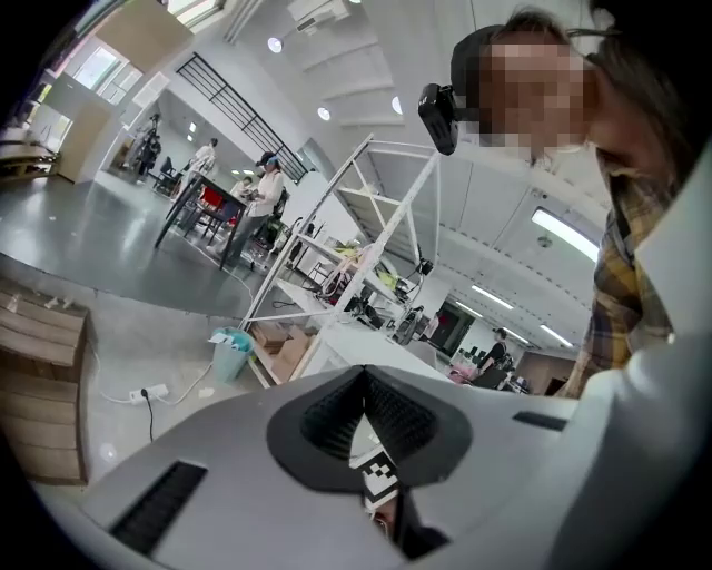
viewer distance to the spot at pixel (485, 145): 49.6 inches
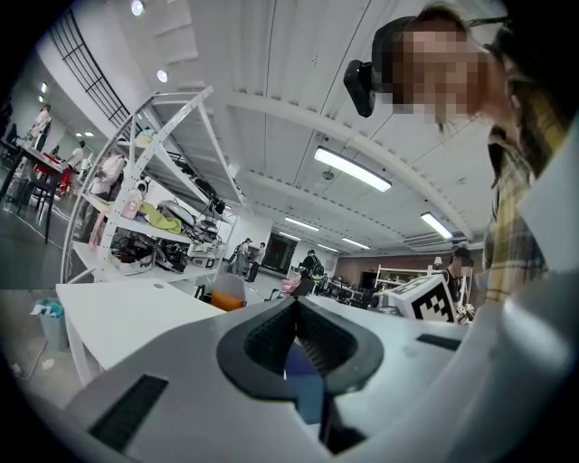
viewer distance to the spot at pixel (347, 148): 69.0 inches
